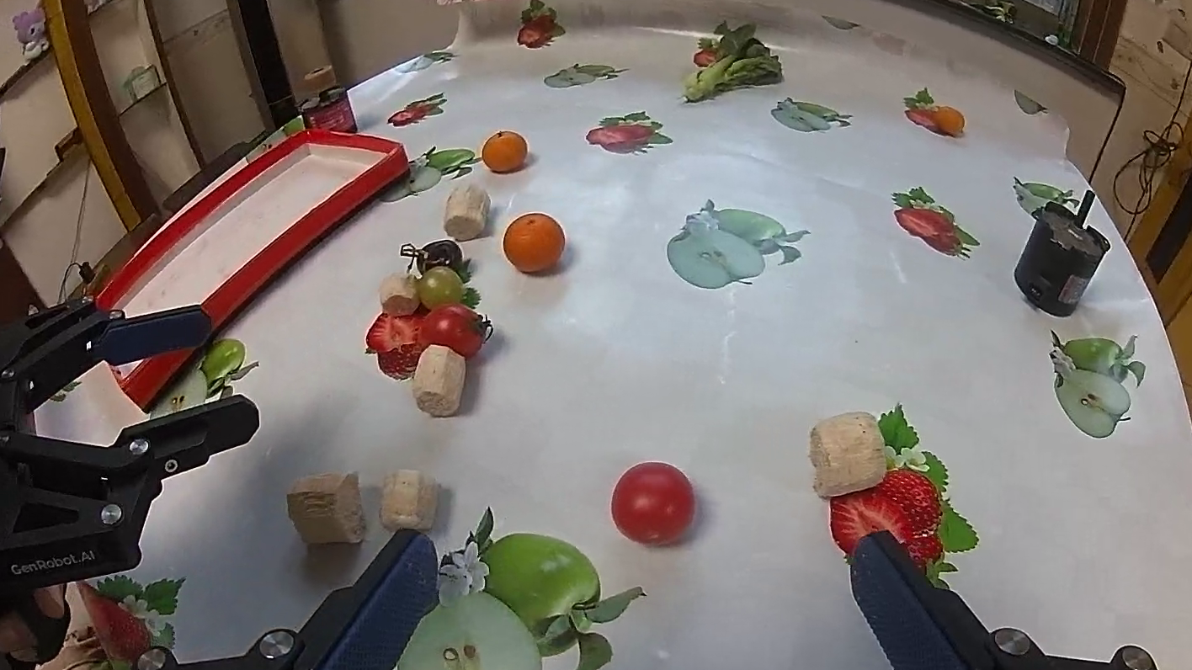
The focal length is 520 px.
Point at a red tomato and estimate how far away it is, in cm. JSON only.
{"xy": [651, 500], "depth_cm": 18.8}
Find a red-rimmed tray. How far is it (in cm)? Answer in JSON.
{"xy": [318, 178], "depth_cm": 40.0}
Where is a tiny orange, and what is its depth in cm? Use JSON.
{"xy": [534, 238], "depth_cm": 28.3}
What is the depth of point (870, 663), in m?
0.167
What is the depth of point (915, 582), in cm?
8.5
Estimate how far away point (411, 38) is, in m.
1.511
